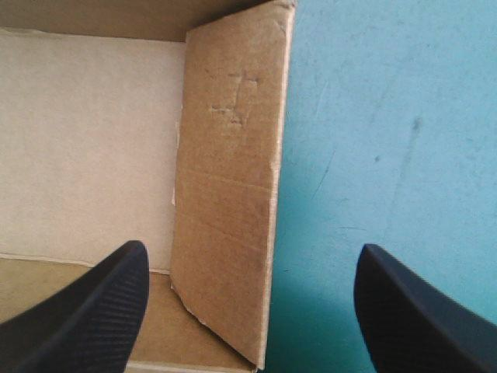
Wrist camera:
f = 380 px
distance from fingertips to the box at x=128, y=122 (mm) = 205
